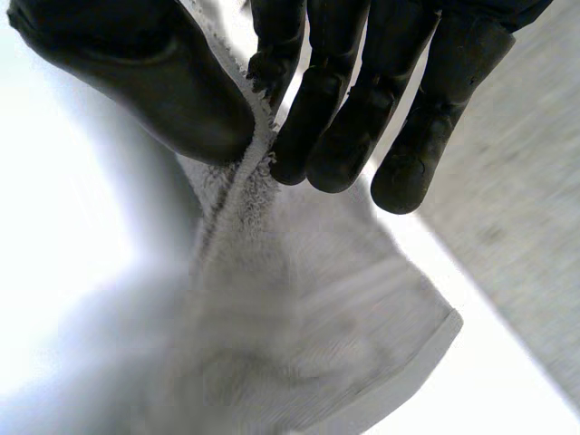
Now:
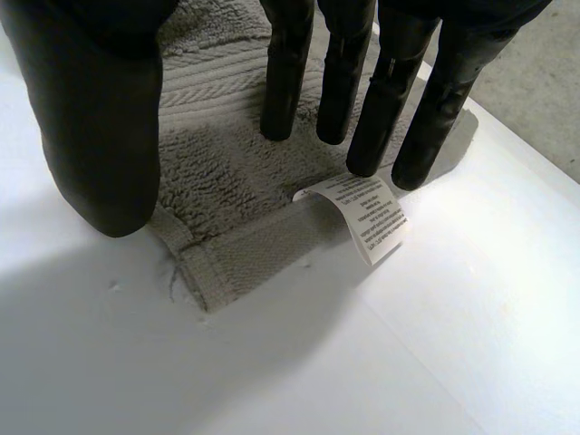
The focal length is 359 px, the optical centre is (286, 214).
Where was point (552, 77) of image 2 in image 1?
[539, 276]
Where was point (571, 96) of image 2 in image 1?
[555, 300]
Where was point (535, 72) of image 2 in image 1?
[523, 267]
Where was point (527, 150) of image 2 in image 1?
[507, 344]
